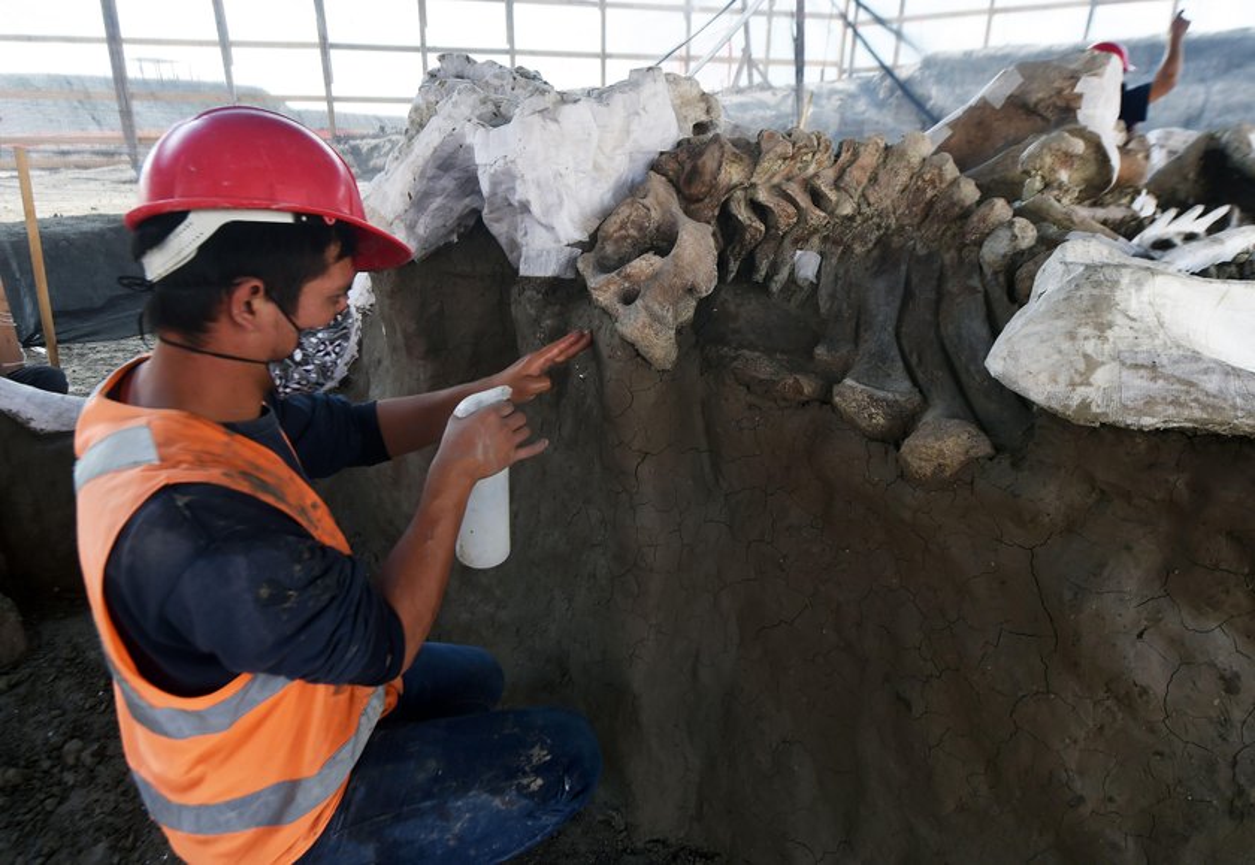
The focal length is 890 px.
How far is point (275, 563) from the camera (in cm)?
75.3
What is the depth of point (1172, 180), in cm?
154.8
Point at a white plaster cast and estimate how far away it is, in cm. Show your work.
Location: (528, 157)
Opposite edges: (366, 196), (719, 112)
Apparent size = √((719 − 366)² + (196 − 112)²) = 363 px
Actual size ≈ 52.8 cm
Distance from the camera = focal length × actual size ÷ apparent size = 890 × 52.8 ÷ 363 = 129.5 cm
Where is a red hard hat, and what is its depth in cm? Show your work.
Location: (257, 175)
Opposite edges: (153, 148), (413, 253)
Apparent size = √((413 − 153)² + (253 − 148)²) = 280 px
Actual size ≈ 26.9 cm
Distance from the camera = focal length × actual size ÷ apparent size = 890 × 26.9 ÷ 280 = 85.5 cm
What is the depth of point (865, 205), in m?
1.23
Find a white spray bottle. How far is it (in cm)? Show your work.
Location: (484, 501)
Opposite edges: (484, 566), (486, 390)
Apparent size = √((486 − 484)² + (566 − 390)²) = 176 px
Actual size ≈ 22.0 cm
Distance from the camera = focal length × actual size ÷ apparent size = 890 × 22.0 ÷ 176 = 111.2 cm
